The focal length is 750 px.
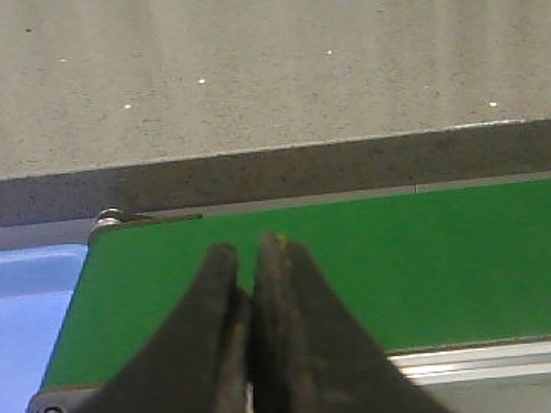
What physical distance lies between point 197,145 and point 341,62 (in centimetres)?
19.0

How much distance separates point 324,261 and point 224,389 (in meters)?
0.38

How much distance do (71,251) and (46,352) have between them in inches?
3.35

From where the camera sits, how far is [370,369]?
0.08m

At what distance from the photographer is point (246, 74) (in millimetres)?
684

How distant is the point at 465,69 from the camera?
0.63m

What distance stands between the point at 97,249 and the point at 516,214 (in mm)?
270

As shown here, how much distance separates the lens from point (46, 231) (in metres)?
0.58

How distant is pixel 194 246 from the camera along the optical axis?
0.49m

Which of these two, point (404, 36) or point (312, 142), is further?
point (404, 36)

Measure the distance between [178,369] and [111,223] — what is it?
46.1 cm

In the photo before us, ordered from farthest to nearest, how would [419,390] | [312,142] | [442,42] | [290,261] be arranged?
[442,42] > [312,142] > [290,261] > [419,390]

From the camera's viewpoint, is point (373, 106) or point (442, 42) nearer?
point (373, 106)

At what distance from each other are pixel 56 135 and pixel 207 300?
0.55 meters

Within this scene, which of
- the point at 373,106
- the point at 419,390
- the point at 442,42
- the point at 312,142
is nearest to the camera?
the point at 419,390

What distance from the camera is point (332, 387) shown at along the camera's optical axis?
0.251 ft

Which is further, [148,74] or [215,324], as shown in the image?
[148,74]

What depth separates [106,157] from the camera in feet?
1.84

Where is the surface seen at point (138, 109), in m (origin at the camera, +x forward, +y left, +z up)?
(0.640, 0.117, 0.083)

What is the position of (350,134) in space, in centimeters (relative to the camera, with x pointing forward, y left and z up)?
(54.8, -5.5, 5.3)

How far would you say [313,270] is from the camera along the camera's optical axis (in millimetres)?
102

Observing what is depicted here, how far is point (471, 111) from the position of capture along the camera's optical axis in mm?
559

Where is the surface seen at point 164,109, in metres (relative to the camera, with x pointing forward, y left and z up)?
(0.633, 0.094, 0.082)
